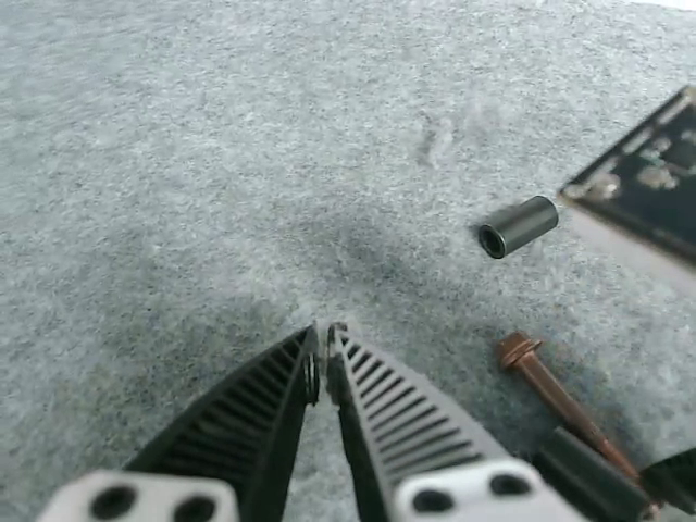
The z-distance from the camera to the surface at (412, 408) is 9.8 cm.
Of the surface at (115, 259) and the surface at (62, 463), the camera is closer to the surface at (62, 463).
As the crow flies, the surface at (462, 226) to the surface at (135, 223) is 16.9 cm.
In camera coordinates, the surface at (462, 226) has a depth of 24.5 cm.
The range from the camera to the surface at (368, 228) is 24.7 cm.
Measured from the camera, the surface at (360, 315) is 21.7 cm away.
